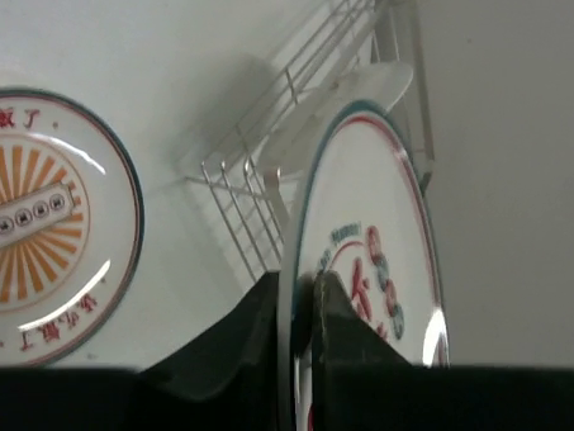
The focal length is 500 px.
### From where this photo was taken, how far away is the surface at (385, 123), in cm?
20.8

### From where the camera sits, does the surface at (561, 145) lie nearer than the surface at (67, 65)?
No

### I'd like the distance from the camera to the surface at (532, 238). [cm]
75.7

